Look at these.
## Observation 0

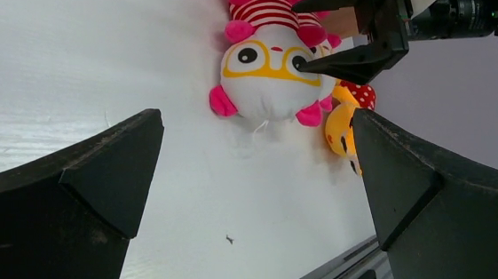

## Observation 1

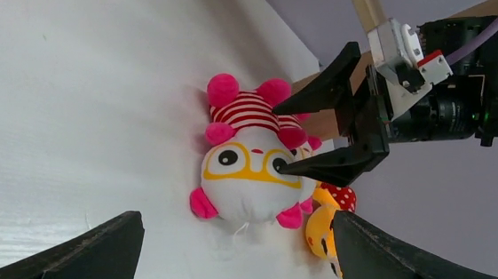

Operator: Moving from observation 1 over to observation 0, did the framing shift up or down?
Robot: down
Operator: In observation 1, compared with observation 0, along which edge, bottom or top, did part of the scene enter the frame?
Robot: top
